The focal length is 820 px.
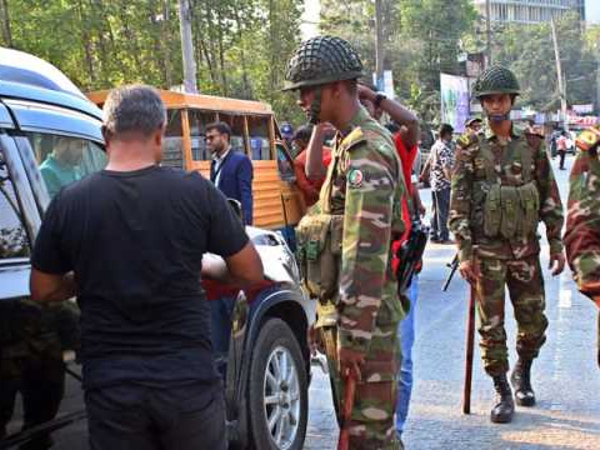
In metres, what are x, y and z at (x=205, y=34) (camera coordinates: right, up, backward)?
(-3.35, 6.76, -28.92)

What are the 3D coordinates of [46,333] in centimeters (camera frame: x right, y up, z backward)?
(-81, -35, -260)

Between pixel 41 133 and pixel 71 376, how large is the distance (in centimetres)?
88

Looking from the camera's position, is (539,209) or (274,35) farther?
(274,35)

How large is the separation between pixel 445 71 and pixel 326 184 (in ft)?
185

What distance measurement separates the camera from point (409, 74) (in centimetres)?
5685

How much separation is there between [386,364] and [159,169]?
1222 mm

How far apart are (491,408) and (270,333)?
1774 millimetres

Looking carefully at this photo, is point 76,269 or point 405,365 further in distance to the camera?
point 405,365

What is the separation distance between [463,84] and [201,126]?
32.5 m

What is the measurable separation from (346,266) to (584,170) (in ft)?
2.90

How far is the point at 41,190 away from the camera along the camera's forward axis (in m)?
2.84

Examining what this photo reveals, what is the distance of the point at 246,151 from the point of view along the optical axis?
12.1 meters

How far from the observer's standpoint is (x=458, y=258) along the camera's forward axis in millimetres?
5020

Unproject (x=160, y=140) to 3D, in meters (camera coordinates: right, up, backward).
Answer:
(-0.41, 0.25, -2.40)

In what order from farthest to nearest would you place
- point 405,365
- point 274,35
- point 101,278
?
point 274,35 > point 405,365 > point 101,278

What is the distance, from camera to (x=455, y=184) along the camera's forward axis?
4.97m

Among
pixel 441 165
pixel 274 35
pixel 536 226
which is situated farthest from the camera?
pixel 274 35

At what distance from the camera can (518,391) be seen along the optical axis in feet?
16.6

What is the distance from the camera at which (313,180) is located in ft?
13.7

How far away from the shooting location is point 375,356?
3.02m

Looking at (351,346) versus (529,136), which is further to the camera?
(529,136)

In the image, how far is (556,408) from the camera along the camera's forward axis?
4967mm
